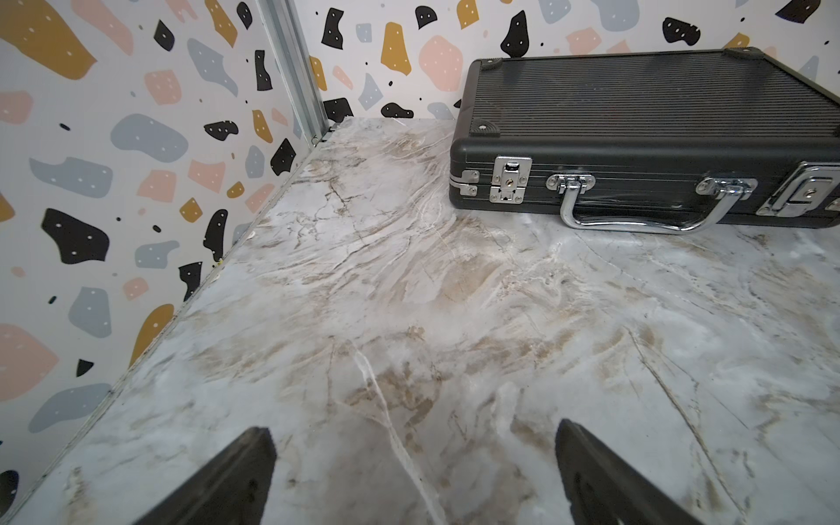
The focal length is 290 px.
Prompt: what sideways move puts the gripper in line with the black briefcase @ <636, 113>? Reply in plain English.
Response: In the left-right direction, the black briefcase @ <636, 113> is displaced from the claw by 18.1 cm to the right.

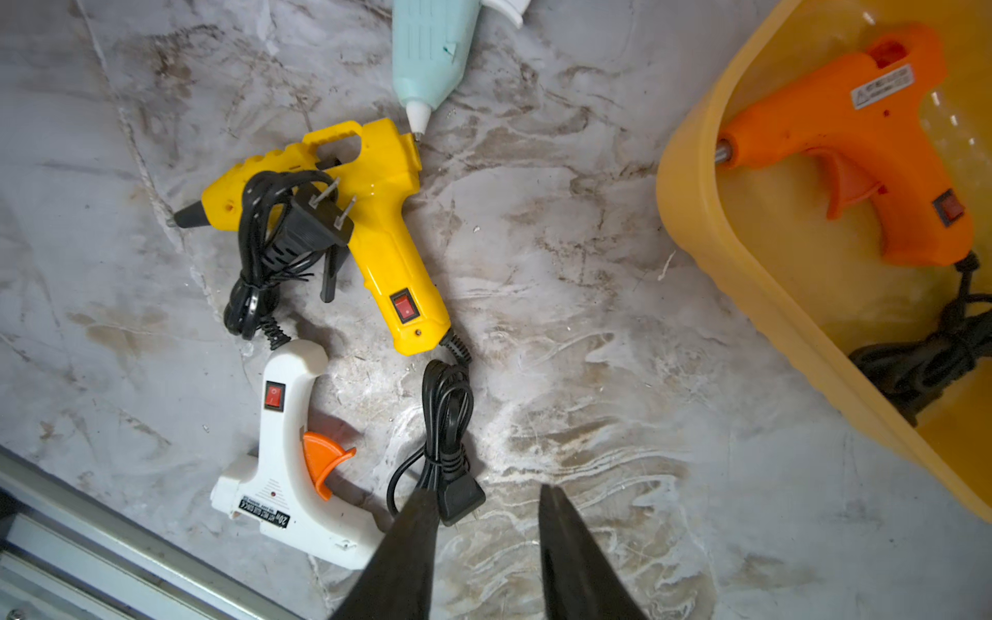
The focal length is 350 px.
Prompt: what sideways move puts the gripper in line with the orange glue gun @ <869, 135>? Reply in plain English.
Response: In the left-right direction, the orange glue gun @ <869, 135> is displaced from the claw by 18.1 cm to the right.

